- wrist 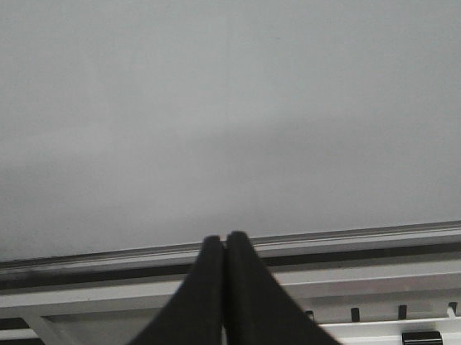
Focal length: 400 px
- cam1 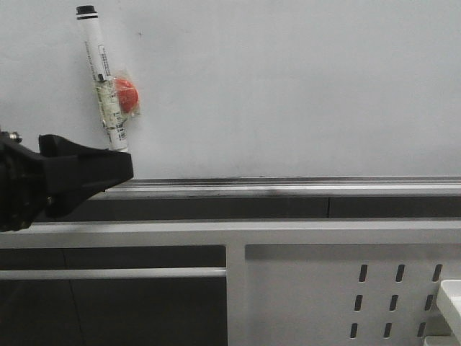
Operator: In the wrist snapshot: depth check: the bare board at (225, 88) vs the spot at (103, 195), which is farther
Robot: the spot at (103, 195)
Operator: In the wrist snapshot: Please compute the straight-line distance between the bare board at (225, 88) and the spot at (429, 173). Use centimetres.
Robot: 14.0 cm
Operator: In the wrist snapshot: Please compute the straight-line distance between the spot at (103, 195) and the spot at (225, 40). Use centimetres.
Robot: 14.6 cm
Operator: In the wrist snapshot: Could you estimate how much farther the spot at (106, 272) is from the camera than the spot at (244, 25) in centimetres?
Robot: 13.8 cm
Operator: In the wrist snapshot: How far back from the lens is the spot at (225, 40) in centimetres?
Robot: 21.5 cm
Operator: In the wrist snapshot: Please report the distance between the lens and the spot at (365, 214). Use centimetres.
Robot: 28.7 cm
